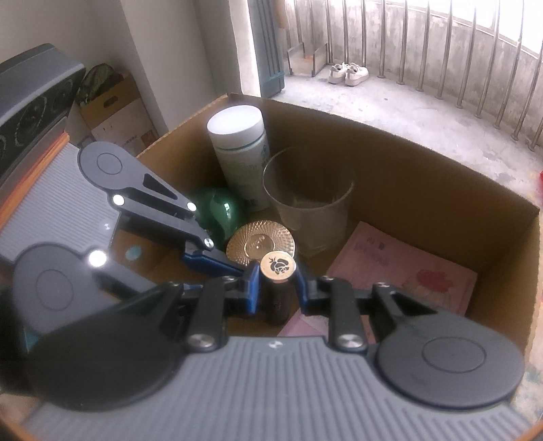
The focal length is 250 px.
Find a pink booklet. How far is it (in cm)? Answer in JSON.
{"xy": [404, 271], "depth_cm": 21.2}
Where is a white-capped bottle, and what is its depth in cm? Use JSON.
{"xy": [239, 153], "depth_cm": 23.0}
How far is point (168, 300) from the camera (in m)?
0.080
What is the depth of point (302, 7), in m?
1.549
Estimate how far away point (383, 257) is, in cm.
22.9
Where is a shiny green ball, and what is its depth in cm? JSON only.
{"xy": [217, 212], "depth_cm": 24.4}
